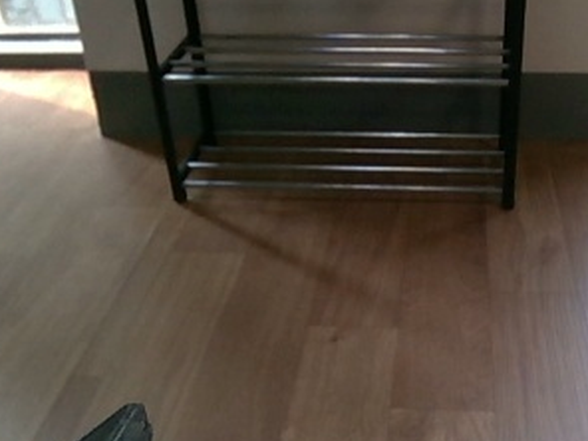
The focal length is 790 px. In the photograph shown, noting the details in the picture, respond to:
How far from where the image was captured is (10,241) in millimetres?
1159

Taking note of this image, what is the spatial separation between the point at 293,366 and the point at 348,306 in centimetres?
12.1

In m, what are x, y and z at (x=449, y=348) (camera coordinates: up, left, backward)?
(-0.143, -0.174, -0.862)

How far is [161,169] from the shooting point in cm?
133.1

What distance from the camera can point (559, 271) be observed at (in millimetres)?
974

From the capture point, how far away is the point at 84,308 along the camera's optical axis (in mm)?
994

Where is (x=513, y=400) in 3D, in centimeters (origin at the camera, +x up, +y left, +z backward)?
(-18.5, -22.5, -78.3)

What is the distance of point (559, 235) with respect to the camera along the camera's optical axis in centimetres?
104.8

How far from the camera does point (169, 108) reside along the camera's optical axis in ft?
4.488

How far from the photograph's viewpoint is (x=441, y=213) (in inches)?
44.59

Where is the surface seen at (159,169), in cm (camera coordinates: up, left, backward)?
(8.0, 21.1, -133.1)

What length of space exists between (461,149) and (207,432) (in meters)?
0.698

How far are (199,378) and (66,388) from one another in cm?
13.8

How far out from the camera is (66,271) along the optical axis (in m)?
1.076

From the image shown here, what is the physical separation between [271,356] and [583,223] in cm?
49.3

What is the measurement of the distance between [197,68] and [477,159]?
1.553ft

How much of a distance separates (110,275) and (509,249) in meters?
0.520

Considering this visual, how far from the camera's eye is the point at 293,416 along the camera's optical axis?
801 mm
